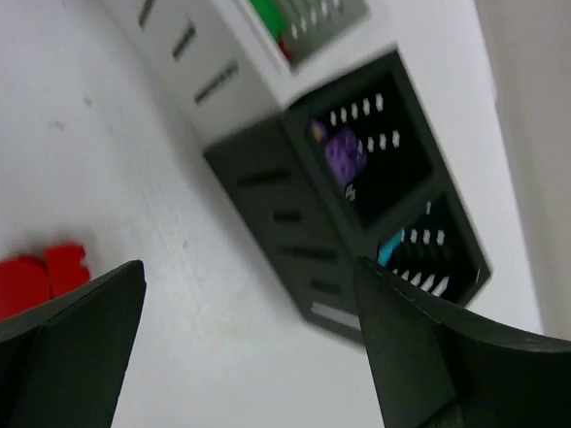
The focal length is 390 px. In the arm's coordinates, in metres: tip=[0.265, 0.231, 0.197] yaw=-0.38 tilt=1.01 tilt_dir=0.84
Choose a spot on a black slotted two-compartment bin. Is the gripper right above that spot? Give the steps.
Black slotted two-compartment bin: pixel (330, 189)
Where the gripper would land: (149, 252)
Offset right in the image ≈ 0.074 m
Offset up in the image ≈ 0.038 m
Image right, in the arm's axes = (cos(yaw), sin(yaw)) = (cos(-0.38), sin(-0.38)) = (0.929, -0.371)
Image up, in the arm's axes = (-sin(yaw), cos(yaw)) = (0.371, 0.929)
Move = offset right × image right + offset up × image up = 0.074 × (0.929, -0.371) + 0.038 × (0.371, 0.929) = (0.083, 0.008) m
Goal = tip + move = (0.265, 0.231) + (0.083, 0.008) = (0.348, 0.239) m
Distance to move = √(0.083² + 0.008²) = 0.083 m
Lined up (within 0.02 m)? 0.083 ≥ 0.02, so no
